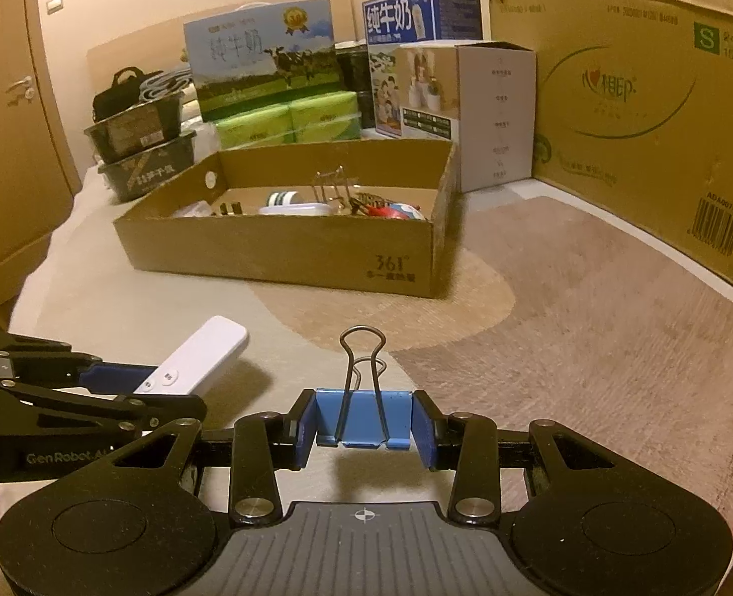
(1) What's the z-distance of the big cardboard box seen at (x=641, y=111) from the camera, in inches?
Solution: ~11.1 inches
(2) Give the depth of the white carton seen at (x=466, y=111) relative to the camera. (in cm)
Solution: ~37.9 centimeters
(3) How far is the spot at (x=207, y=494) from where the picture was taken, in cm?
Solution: ~16.4 centimeters
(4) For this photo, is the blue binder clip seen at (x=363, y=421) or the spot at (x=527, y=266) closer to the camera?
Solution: The blue binder clip seen at (x=363, y=421)
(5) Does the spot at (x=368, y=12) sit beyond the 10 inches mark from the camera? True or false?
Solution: True
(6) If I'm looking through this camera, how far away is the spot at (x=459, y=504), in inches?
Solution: ~2.3 inches
